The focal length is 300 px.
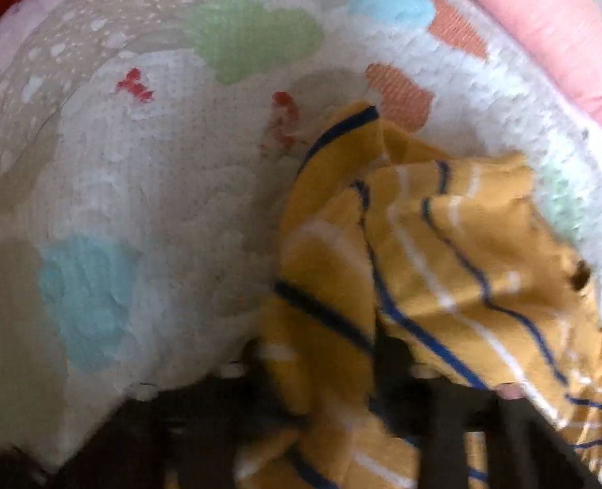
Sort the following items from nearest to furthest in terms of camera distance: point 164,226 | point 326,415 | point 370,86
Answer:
point 326,415 < point 164,226 < point 370,86

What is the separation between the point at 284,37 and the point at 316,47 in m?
0.019

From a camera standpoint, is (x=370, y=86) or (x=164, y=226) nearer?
(x=164, y=226)

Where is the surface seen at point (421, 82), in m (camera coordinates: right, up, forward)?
(0.074, 0.101, 0.153)

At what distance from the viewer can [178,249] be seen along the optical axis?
101mm

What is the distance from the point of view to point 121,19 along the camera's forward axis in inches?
4.08

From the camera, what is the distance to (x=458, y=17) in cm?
18.7

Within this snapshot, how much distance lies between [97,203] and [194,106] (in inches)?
2.23

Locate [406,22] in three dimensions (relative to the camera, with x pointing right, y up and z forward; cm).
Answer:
(7.5, 16.5, 16.5)

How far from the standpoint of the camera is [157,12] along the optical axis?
111mm

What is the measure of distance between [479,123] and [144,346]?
223mm

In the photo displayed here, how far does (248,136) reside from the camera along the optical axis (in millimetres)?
117

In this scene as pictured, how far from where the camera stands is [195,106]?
0.112 m

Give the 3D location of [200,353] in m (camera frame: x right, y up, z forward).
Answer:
(-0.036, -0.038, 0.096)

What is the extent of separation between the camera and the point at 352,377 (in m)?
0.078

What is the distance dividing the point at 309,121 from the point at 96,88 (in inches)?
4.09

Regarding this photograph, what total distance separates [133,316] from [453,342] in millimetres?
118

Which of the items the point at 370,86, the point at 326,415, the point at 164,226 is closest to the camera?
the point at 326,415

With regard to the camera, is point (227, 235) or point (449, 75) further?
point (449, 75)

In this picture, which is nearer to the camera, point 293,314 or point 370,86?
point 293,314

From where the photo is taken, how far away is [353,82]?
13.9cm

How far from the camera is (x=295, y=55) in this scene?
0.132m

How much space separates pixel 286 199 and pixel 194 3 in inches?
5.14
